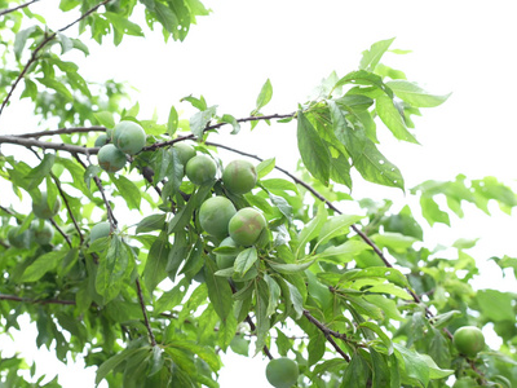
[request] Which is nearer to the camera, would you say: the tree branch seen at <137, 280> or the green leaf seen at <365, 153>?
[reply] The green leaf.
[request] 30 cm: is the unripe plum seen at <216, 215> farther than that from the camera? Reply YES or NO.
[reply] YES.
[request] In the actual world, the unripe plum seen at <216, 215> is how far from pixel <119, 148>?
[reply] 13.8 cm.
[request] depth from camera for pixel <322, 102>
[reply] 83.1 cm.
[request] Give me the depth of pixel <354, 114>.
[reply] 81.3 cm.
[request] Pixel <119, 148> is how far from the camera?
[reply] 88.8 cm.
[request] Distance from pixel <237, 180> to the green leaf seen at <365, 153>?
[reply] 12.2 cm.
